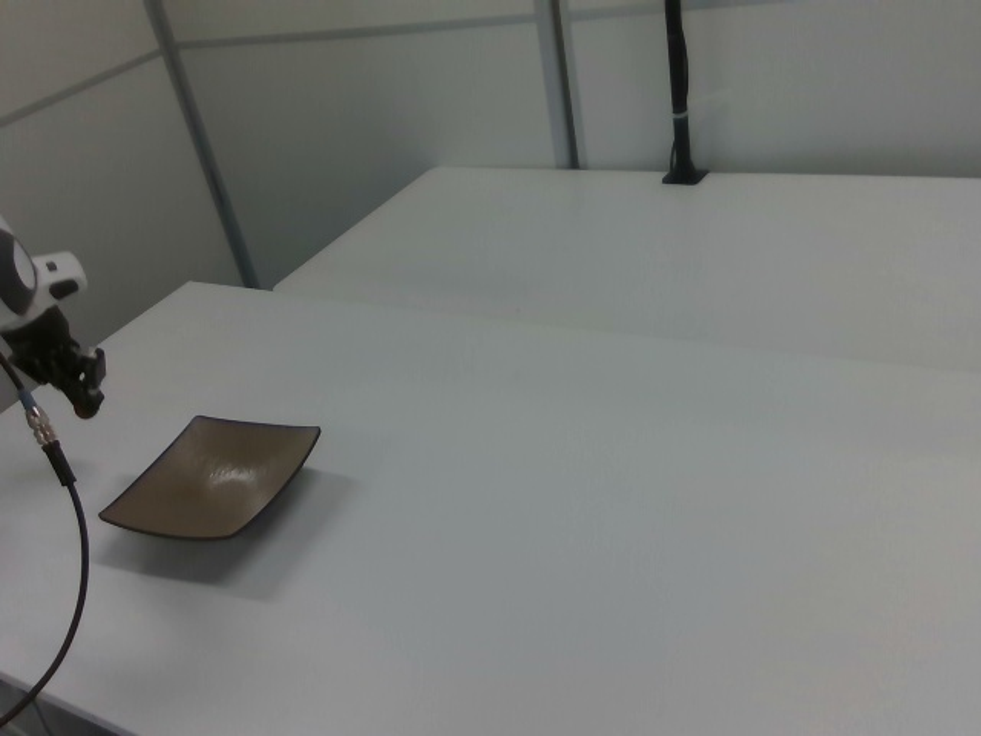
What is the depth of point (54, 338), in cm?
117.0
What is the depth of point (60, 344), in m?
1.180
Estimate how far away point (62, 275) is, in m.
1.138
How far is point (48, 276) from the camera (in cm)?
113.2
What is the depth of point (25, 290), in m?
1.025
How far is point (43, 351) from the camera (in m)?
1.169
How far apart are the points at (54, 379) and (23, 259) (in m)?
0.241
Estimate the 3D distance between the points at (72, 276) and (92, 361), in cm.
11.8
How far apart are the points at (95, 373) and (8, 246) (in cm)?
23.8
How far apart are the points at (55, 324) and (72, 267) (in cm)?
7.7
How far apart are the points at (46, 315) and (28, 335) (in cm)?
3.3
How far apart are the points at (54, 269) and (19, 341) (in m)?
0.099
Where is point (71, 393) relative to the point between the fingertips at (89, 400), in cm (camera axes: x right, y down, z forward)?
-1.9, -1.1, -1.5
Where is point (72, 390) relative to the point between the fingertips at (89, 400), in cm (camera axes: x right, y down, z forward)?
-1.8, -1.5, -1.2
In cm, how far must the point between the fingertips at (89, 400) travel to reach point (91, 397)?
3.0
